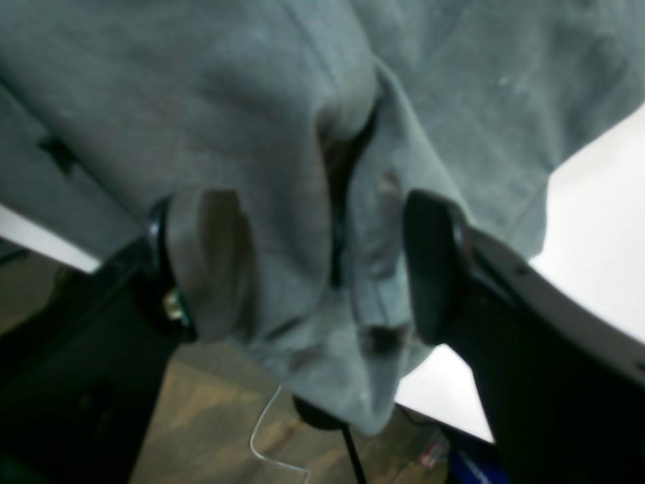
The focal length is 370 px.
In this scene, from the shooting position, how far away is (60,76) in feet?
0.327

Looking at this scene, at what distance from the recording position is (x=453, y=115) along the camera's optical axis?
12.2 centimetres

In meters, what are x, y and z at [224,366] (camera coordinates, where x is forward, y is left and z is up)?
(0.934, 0.249, -0.317)

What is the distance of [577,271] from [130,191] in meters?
0.194

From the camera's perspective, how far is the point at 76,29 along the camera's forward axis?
0.101 meters

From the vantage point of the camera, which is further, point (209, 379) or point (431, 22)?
point (209, 379)

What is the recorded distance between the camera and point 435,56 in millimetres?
120

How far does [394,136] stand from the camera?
0.370 ft

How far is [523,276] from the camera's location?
0.073 metres

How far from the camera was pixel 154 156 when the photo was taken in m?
0.108

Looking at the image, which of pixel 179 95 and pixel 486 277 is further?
pixel 179 95

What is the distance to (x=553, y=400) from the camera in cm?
6.2

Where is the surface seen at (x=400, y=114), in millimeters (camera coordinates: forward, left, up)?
(113, -24, 39)

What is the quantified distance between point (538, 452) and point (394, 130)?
8.8 cm

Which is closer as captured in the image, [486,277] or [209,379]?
[486,277]

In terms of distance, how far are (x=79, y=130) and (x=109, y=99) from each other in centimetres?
1.2

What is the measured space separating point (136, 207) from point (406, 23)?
104 mm
